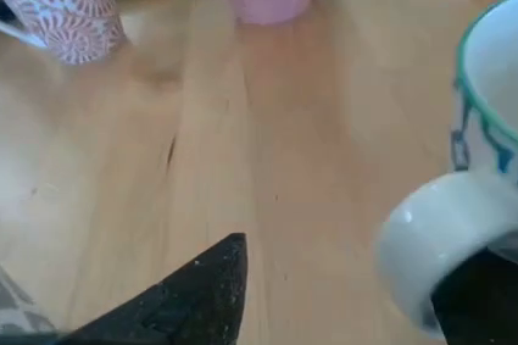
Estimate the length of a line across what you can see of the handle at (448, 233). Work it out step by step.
True size ≈ 3.4 cm
Opposite edges: (394, 301), (497, 174)
Apparent size = √((497 − 394)² + (301 − 174)²) = 164 px
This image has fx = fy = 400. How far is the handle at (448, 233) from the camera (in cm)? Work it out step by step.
Distance from the camera = focal length × true size / apparent size = 400 × 3.4 / 164 = 8.3 cm
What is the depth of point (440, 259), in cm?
7.4
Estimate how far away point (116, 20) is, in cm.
35.4
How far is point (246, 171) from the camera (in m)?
0.229
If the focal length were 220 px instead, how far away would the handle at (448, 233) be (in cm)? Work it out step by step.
Distance from the camera = focal length × true size / apparent size = 220 × 3.4 / 164 = 4.6 cm
